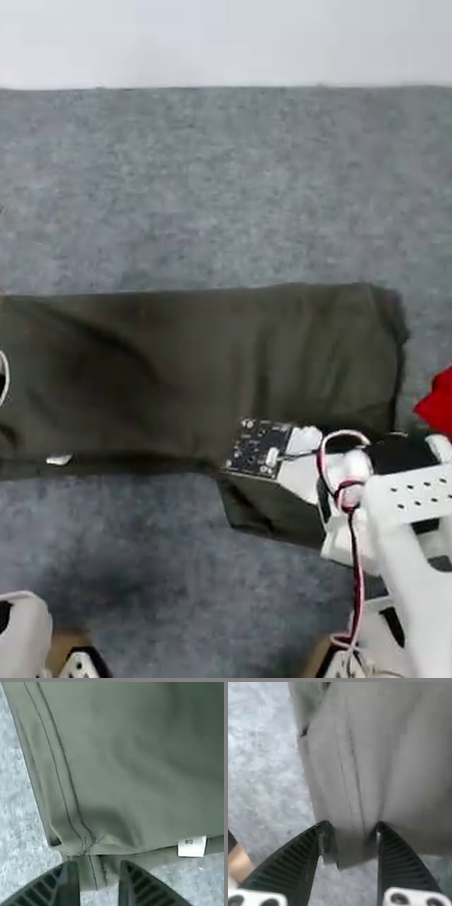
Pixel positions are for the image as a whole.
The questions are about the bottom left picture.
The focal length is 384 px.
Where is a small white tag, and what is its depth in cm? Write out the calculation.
Location: (191, 846)
Opposite edges: (177, 846), (205, 846)
Apparent size = 205 − 177 = 28 px
Real size ≈ 1.7 cm
Depth = focal length × real size / apparent size = 384 × 1.7 / 28 = 23.3 cm
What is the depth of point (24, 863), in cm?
25.0
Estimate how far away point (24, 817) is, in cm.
24.7
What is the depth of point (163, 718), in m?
0.230
